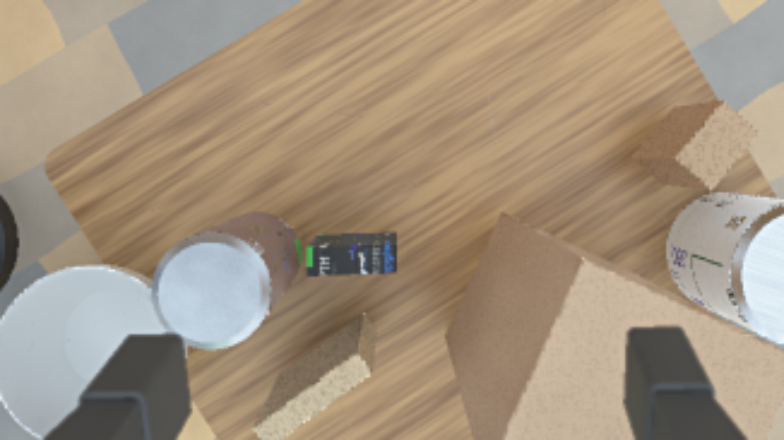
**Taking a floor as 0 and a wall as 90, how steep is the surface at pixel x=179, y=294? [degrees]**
0

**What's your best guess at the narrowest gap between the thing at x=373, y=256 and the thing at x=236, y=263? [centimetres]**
0.9

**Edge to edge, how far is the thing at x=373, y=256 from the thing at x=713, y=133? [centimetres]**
15.5

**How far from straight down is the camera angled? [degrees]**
5

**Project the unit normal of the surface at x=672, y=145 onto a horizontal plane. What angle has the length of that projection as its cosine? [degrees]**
1

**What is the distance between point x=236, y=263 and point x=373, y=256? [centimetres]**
8.8

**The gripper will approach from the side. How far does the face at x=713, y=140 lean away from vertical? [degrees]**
89

